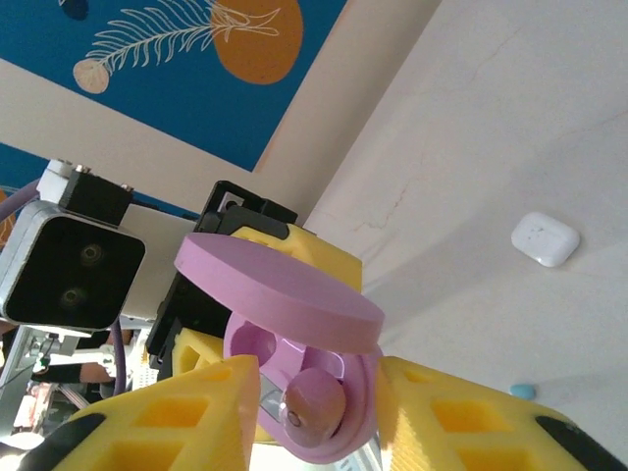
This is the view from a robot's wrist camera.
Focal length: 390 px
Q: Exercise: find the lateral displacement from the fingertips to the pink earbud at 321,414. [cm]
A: right by 0.1
